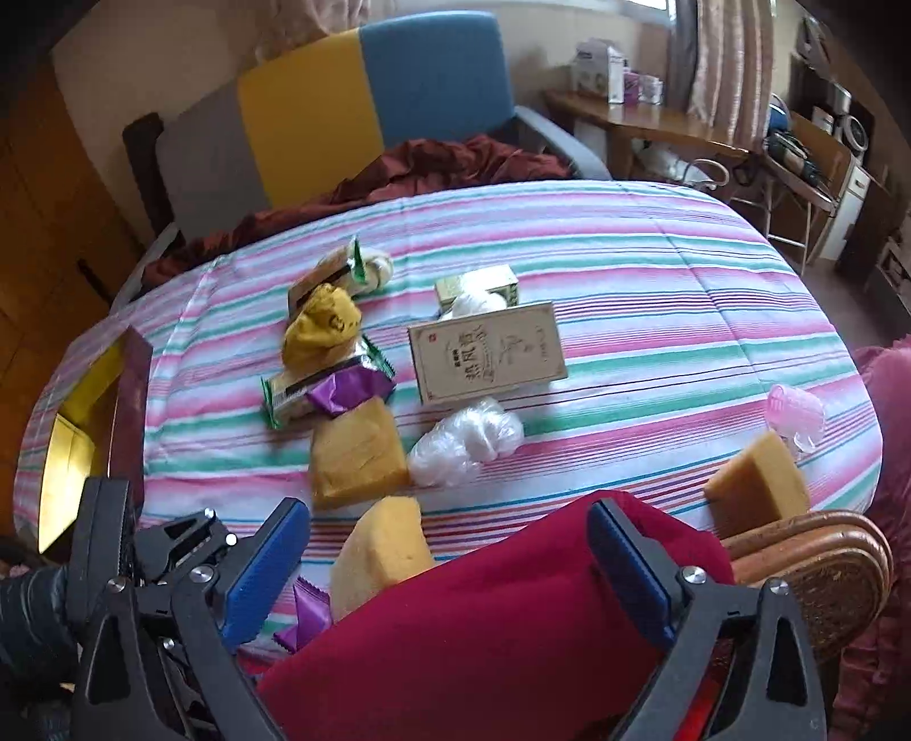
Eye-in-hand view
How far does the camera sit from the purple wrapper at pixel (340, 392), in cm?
From the viewpoint of this photo, the purple wrapper at pixel (340, 392) is 23.3 centimetres away.

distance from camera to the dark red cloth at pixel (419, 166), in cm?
Along the camera's viewing axis, the dark red cloth at pixel (419, 166) is 54.9 centimetres out.

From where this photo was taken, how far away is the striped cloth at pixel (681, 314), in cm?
The distance between the lens and the striped cloth at pixel (681, 314) is 27.9 centimetres.

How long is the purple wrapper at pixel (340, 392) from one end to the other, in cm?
The overall length of the purple wrapper at pixel (340, 392) works out to 5.5 centimetres.

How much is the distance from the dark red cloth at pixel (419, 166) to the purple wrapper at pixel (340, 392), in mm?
distance from the dark red cloth at pixel (419, 166) to the purple wrapper at pixel (340, 392) is roughly 534 millimetres

